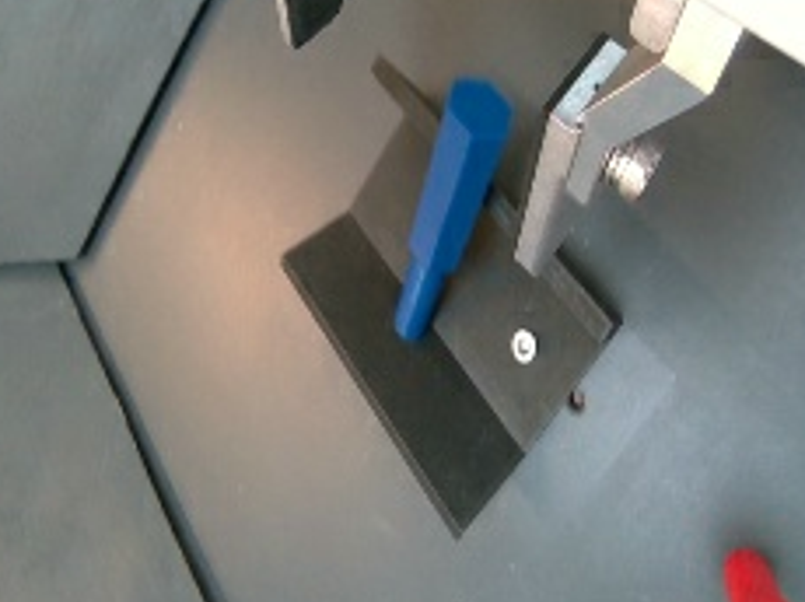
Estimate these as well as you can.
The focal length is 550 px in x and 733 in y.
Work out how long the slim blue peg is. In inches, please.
~3.9 inches
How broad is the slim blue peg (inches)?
~0.8 inches
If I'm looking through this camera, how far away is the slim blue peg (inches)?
~6.6 inches
